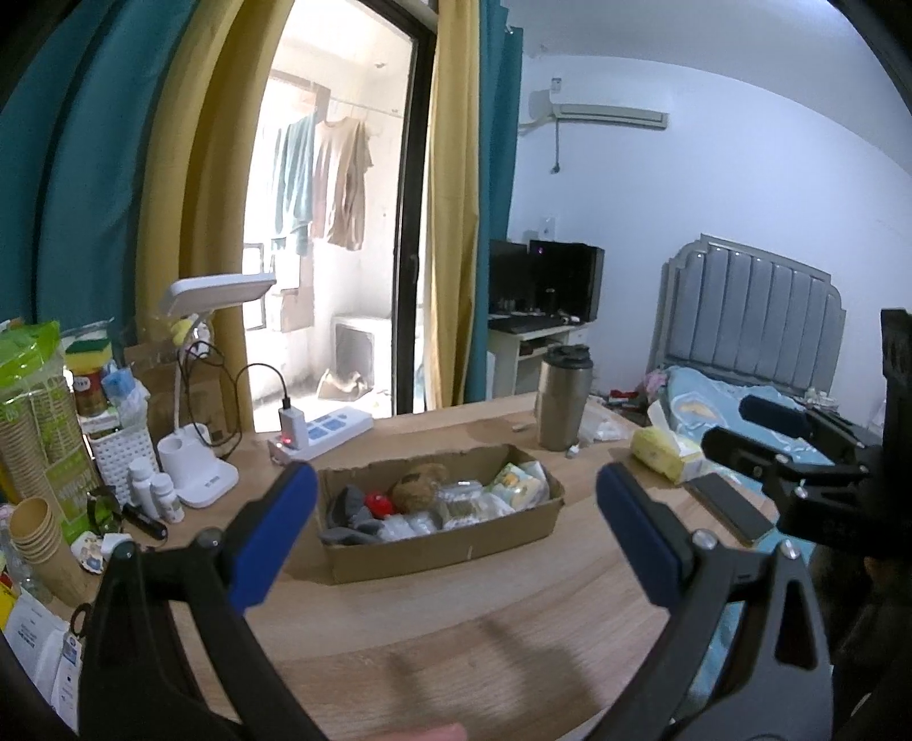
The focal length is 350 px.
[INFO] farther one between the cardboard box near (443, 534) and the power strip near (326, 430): The power strip
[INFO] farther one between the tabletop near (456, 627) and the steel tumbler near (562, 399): The steel tumbler
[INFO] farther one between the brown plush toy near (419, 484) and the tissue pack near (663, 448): The tissue pack
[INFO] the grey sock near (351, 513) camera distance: 35 centimeters
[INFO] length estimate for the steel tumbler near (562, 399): 18 centimeters
